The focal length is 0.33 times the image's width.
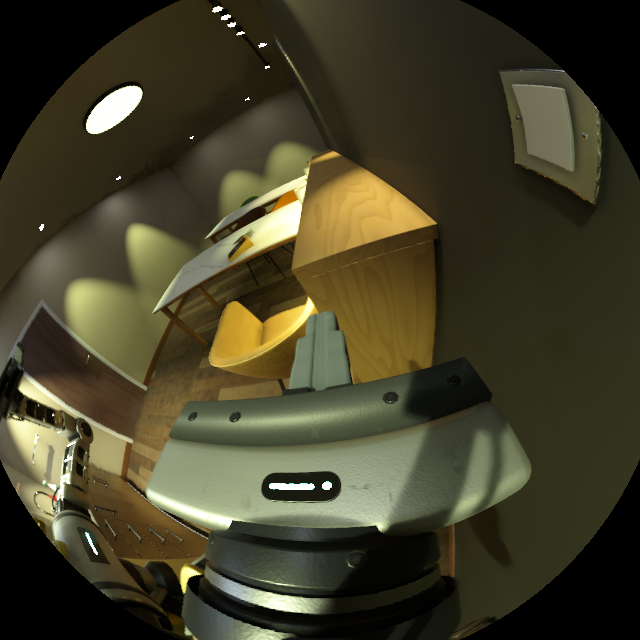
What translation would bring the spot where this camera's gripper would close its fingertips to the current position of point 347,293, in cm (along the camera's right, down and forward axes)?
(6.0, -6.4, 32.3)

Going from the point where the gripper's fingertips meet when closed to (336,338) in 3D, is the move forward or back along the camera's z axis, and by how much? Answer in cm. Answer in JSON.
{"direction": "back", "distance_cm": 4.0}

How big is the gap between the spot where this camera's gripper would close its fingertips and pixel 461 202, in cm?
27.1

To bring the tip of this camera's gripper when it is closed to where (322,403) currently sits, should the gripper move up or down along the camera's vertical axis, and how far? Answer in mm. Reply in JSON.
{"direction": "down", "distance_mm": 22}

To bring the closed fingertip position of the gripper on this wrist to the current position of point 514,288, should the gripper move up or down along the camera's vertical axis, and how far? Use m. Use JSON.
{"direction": "up", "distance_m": 0.040}

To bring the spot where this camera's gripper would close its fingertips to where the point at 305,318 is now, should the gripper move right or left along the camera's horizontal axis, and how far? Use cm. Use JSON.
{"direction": "left", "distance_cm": 5.1}

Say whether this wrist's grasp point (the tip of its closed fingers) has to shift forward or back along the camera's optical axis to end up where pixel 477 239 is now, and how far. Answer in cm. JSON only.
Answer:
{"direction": "forward", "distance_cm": 6.7}

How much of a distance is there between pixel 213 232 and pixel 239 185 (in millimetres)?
2380

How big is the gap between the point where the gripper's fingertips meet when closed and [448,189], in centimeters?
29.5

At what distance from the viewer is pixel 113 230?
2.008 metres

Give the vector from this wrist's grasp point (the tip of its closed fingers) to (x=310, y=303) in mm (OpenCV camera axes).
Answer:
(-37, -63, 611)

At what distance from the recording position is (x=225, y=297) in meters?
2.725

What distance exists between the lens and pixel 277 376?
81.7 cm

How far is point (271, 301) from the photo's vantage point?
217.0cm

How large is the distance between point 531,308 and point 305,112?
5045 millimetres

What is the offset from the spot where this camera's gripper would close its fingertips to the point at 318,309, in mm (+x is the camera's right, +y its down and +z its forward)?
(-6, -29, 360)

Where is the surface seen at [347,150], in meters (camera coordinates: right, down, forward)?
(0.178, -1.098, 1.046)

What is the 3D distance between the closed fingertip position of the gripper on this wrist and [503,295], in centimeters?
23.9

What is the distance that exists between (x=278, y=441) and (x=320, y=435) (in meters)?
0.012

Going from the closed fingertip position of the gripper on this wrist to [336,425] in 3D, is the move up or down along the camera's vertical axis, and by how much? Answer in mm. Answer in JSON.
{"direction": "down", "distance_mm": 25}
